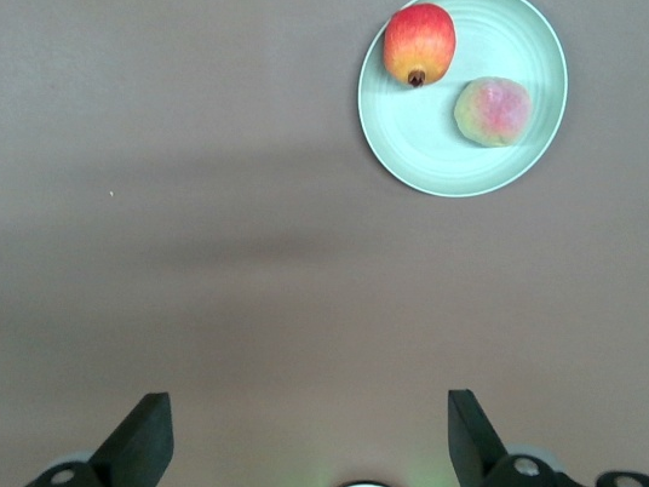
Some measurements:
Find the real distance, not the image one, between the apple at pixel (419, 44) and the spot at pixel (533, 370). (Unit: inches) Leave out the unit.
17.2
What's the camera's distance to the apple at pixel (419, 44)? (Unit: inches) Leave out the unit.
17.4
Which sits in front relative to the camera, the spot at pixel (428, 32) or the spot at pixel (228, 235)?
spot at pixel (428, 32)
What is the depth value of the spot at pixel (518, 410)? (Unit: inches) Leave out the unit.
24.9
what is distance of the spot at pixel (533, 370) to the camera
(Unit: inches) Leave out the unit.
24.1
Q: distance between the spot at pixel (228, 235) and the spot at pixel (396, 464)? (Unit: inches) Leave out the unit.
16.0
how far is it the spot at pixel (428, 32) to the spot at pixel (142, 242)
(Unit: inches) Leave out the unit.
16.7
